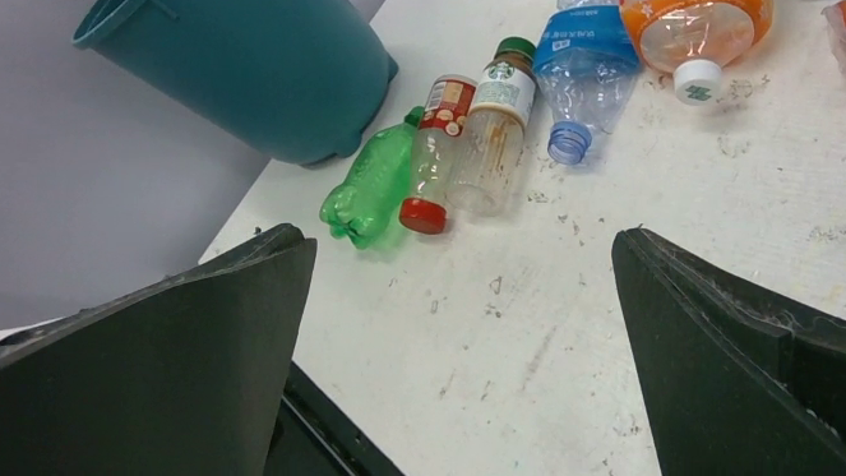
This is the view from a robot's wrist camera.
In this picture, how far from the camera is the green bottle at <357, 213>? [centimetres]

49.5

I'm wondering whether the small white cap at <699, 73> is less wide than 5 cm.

yes

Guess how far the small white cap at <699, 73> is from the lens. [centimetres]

36.4

